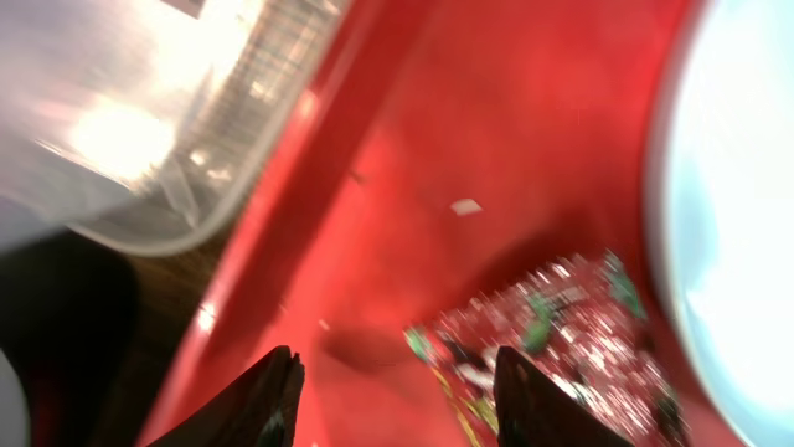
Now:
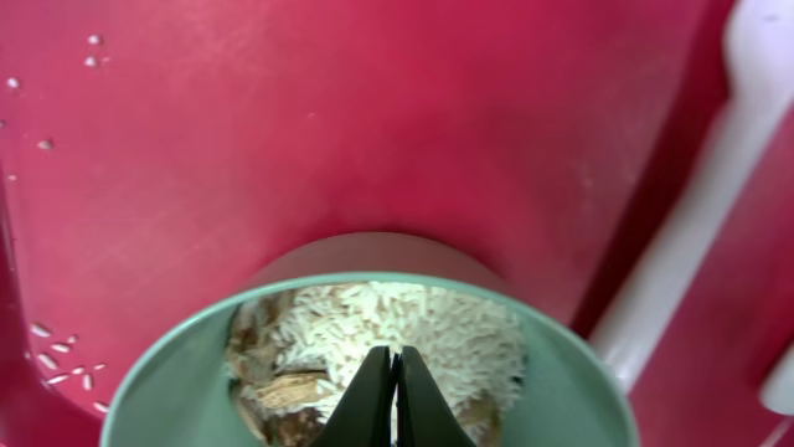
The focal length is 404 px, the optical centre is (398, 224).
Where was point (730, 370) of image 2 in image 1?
out of view
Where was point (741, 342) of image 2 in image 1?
out of view
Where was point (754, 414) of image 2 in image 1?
out of view
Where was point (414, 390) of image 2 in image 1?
on the gripper
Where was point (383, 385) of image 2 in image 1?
on the gripper
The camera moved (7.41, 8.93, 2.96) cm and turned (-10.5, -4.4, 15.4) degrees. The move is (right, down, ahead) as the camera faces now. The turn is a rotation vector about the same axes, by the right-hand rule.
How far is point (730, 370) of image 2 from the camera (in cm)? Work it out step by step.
Same point in image 1: out of view, so can't triangulate
Estimated depth ≈ 13.9 cm
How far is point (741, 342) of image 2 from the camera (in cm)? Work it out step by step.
Same point in image 1: out of view, so can't triangulate
Estimated depth ≈ 13.4 cm
